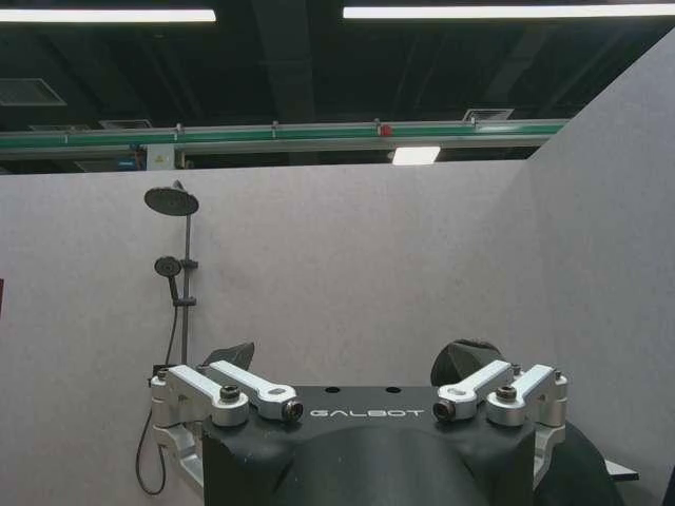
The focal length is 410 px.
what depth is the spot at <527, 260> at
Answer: 84.7 inches
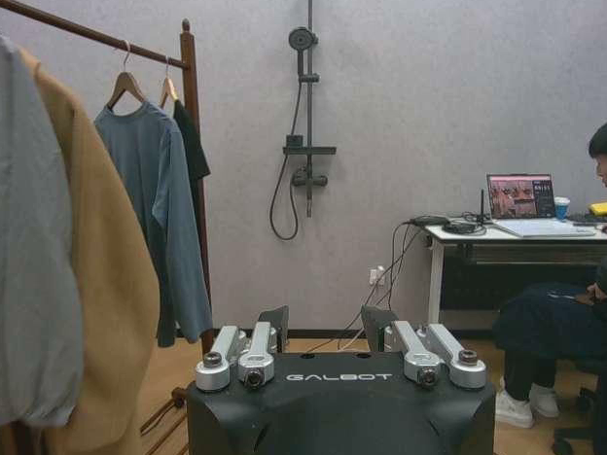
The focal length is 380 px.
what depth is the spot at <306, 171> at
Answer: 80.2 inches
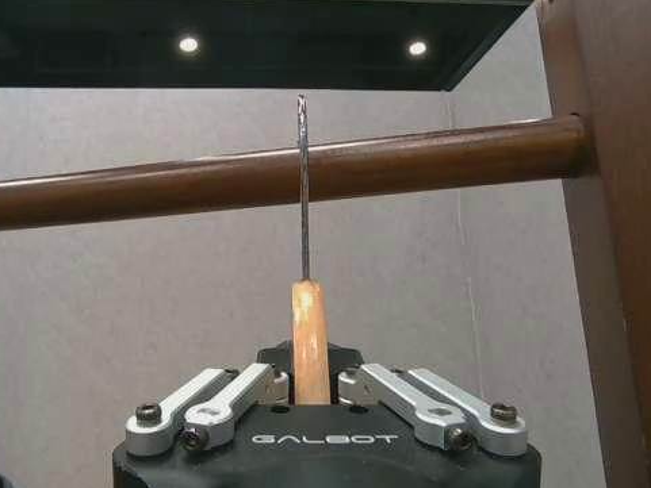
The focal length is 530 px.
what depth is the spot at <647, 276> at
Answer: 7.8 inches
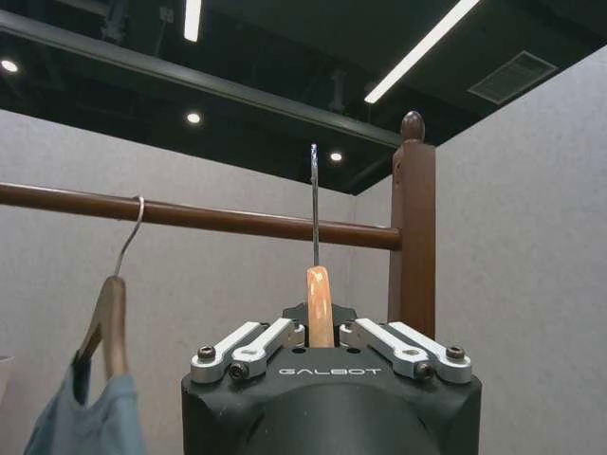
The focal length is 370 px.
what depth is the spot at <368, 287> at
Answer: 79.6 inches
